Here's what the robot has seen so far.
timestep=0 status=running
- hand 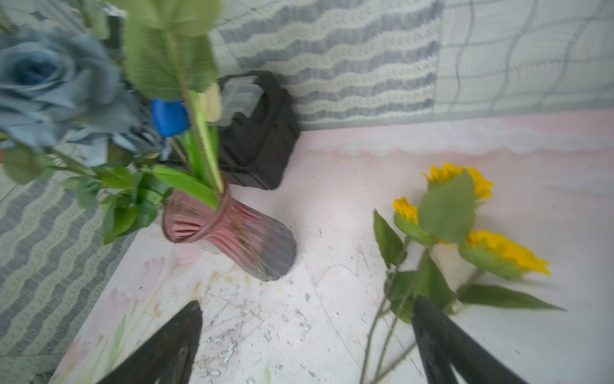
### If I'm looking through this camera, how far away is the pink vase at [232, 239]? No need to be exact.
About 30 cm.

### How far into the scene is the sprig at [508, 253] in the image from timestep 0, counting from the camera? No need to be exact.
About 24 cm.

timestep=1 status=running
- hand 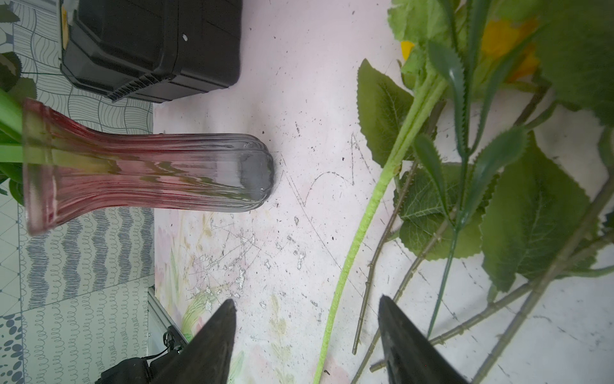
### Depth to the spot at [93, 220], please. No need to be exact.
About 60 cm.

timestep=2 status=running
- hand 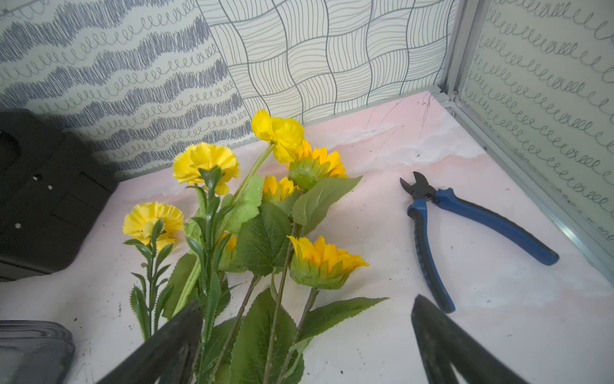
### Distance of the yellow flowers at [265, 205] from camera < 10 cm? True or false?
False.

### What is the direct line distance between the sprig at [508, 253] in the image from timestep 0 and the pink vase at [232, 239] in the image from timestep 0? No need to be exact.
About 34 cm.

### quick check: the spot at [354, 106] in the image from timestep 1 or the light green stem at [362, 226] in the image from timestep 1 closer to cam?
The light green stem at [362, 226] in the image from timestep 1.

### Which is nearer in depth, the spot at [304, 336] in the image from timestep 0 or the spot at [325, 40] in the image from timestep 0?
The spot at [304, 336] in the image from timestep 0.

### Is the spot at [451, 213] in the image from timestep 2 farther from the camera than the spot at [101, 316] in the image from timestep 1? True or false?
False.

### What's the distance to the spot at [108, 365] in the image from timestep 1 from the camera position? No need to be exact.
About 66 cm.

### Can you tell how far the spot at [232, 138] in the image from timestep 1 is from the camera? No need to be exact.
About 27 cm.

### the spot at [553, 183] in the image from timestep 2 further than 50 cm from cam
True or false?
False.

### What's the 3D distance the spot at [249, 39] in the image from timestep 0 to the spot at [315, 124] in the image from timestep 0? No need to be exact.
About 24 cm.

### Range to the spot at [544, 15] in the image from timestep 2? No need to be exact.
About 25 cm.

